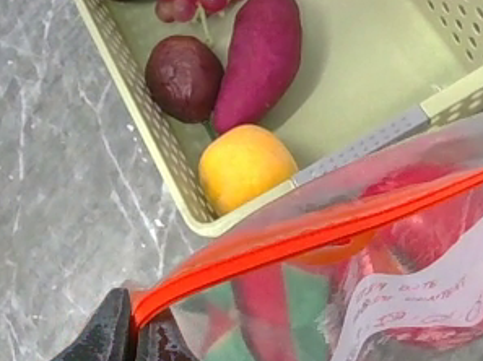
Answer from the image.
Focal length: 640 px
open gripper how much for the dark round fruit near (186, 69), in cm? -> Roughly 5.5cm.
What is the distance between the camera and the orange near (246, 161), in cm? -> I'd estimate 39.7cm.
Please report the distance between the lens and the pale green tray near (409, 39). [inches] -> Maybe 17.2in.
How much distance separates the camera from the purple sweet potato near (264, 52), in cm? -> Somewhere near 42.6cm.
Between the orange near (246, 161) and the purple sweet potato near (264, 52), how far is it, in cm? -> About 8.2cm apart.
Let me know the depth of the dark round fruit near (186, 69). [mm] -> Around 438mm.
